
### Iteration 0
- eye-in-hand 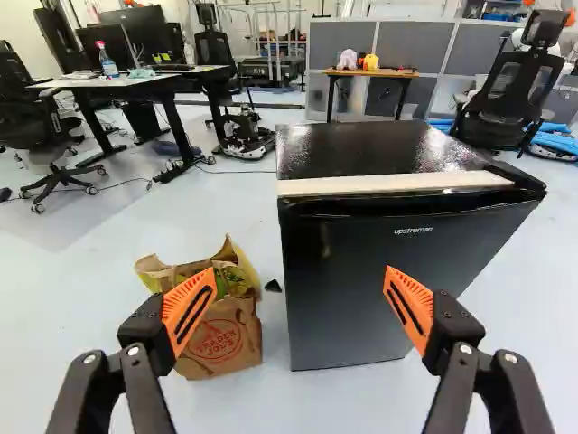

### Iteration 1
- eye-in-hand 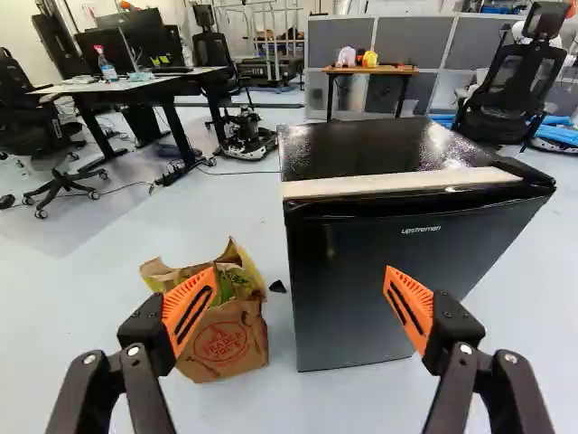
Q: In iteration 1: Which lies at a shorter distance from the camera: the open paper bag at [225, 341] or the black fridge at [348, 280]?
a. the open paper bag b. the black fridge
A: b. the black fridge
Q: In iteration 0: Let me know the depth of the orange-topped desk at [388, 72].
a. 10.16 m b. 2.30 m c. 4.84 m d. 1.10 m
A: b. 2.30 m

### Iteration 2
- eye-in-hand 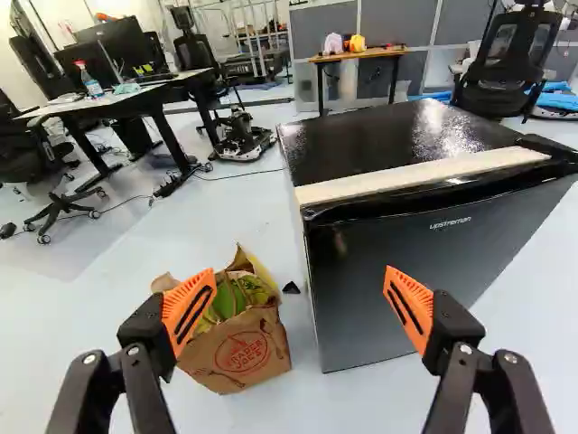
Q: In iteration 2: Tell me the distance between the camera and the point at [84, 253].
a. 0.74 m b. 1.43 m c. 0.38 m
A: b. 1.43 m
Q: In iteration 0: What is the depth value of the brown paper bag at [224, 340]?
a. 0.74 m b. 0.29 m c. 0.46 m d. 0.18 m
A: a. 0.74 m
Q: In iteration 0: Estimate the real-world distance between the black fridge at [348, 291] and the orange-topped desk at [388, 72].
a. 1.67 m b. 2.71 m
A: b. 2.71 m
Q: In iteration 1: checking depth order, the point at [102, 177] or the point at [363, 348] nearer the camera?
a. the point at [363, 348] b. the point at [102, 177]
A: a. the point at [363, 348]
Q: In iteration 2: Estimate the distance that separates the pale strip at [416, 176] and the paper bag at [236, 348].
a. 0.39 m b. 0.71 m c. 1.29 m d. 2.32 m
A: b. 0.71 m
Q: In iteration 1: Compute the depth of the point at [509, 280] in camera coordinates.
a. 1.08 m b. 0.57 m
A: a. 1.08 m
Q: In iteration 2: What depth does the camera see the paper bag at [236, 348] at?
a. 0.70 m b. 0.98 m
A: a. 0.70 m
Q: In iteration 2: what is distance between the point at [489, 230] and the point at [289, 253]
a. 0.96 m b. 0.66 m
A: a. 0.96 m
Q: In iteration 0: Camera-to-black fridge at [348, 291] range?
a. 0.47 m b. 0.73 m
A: a. 0.47 m
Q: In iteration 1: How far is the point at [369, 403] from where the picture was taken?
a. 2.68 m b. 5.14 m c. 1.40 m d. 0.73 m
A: d. 0.73 m
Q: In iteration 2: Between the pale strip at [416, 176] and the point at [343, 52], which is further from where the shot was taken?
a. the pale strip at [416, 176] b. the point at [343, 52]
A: b. the point at [343, 52]
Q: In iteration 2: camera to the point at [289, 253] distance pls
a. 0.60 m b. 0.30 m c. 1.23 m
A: c. 1.23 m
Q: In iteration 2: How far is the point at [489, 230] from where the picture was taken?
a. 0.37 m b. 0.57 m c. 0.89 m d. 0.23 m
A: a. 0.37 m
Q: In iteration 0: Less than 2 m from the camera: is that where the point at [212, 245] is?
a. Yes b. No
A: a. Yes
